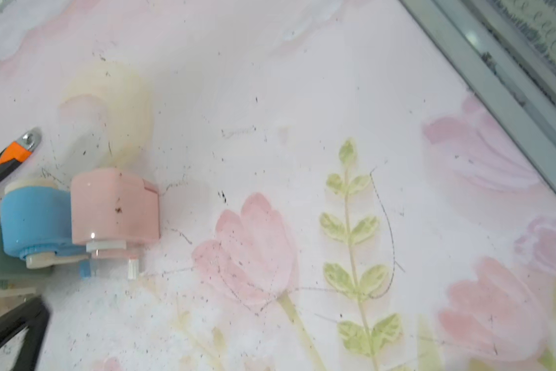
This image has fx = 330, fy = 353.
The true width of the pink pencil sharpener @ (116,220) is 8 cm.
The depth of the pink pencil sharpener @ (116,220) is 30 cm.
